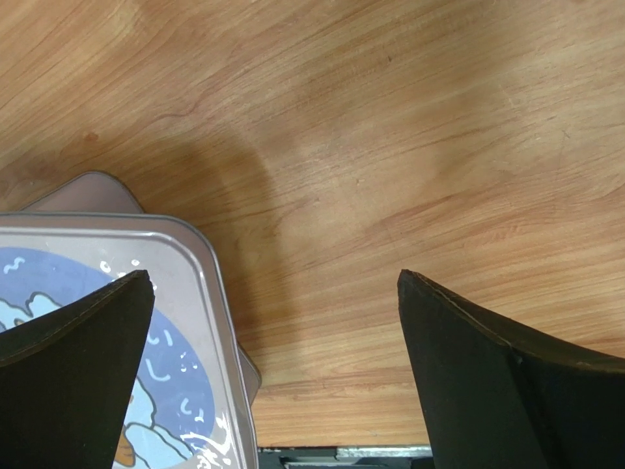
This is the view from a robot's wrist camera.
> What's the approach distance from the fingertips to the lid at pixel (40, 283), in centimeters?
Looks like 2.3 centimeters.
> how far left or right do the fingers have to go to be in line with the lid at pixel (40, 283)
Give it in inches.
4.3 inches to the left, more or less.
